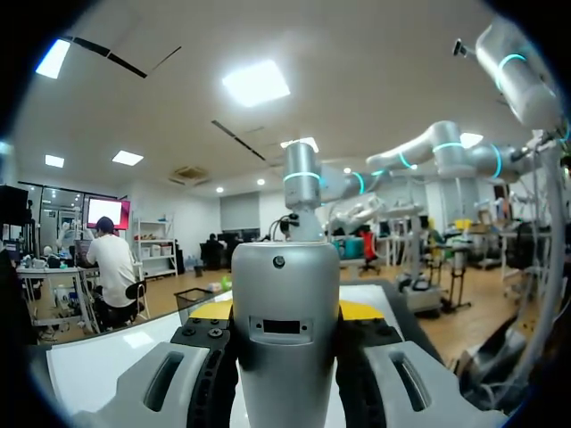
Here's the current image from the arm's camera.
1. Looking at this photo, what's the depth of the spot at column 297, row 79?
1666 mm
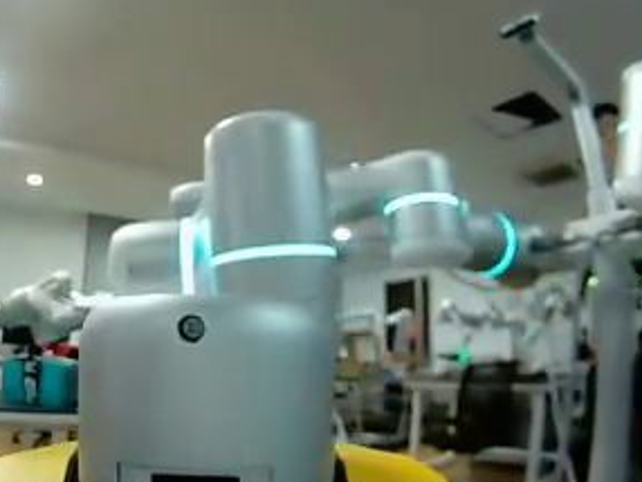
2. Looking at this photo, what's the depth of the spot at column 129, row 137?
3509 mm
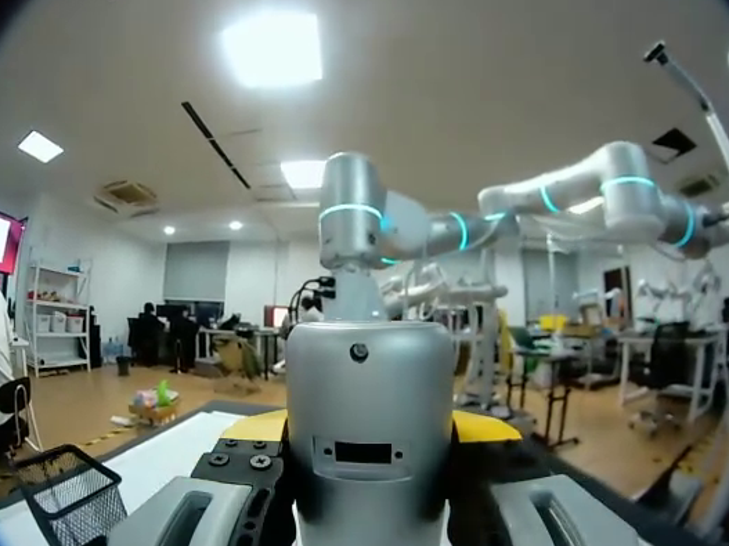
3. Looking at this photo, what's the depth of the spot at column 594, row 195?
458 mm
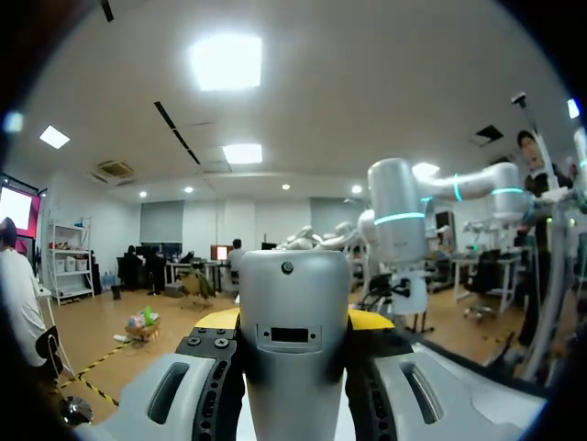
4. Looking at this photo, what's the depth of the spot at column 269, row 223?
4714 mm
